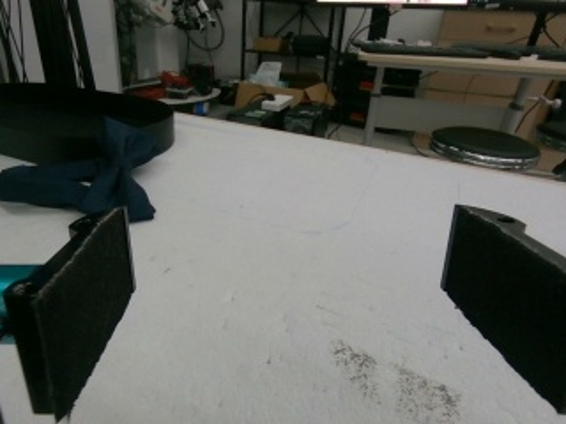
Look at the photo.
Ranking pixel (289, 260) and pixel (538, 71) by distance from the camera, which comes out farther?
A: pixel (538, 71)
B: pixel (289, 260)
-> A
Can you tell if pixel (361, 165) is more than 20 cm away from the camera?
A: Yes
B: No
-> A
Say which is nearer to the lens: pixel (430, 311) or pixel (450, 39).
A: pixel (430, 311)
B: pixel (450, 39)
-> A
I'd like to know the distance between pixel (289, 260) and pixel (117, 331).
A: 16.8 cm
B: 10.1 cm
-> B
